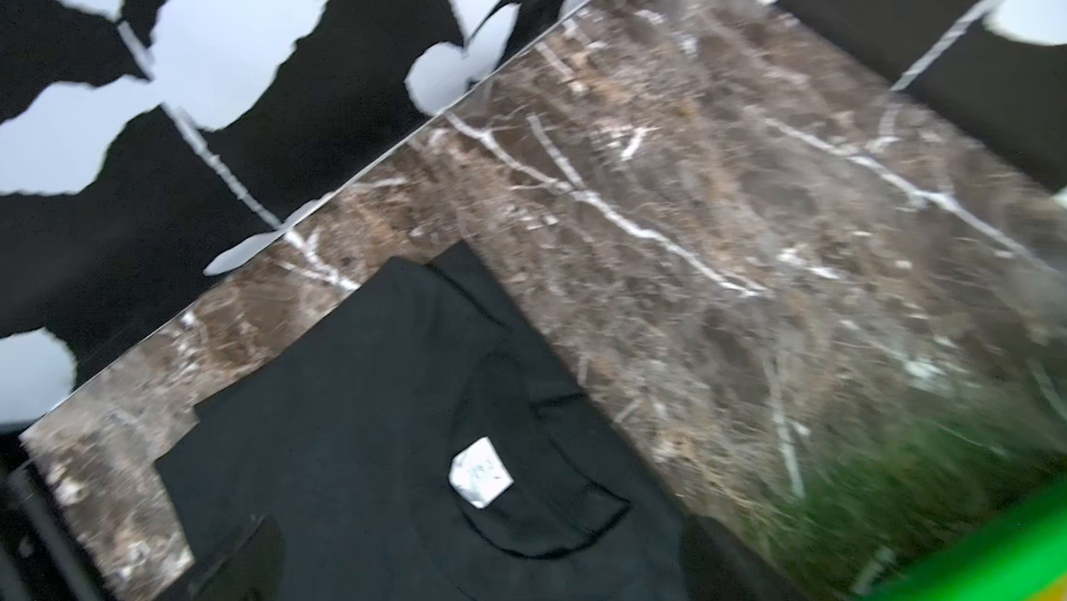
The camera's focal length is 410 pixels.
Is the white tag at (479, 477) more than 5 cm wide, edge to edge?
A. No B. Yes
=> A. No
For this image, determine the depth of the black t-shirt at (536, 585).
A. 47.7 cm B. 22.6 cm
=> B. 22.6 cm
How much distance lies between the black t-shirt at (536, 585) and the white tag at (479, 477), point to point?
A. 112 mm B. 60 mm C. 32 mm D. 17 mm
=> B. 60 mm
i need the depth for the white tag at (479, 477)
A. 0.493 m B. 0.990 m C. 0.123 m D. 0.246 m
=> D. 0.246 m
